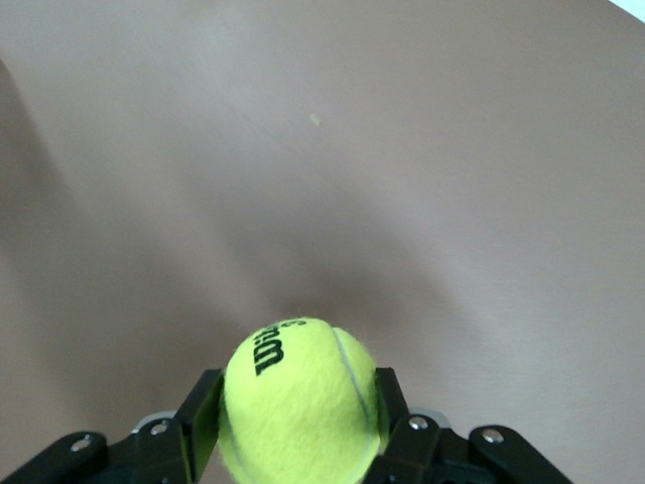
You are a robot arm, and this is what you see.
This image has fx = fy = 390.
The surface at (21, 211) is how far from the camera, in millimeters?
~331 mm.

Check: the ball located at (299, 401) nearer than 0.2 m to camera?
Yes.

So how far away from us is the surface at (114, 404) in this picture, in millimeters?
~289 mm.

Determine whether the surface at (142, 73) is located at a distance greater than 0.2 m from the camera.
Yes.

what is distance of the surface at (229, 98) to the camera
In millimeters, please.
~302 mm.

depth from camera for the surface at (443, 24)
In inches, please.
~10.7 in.

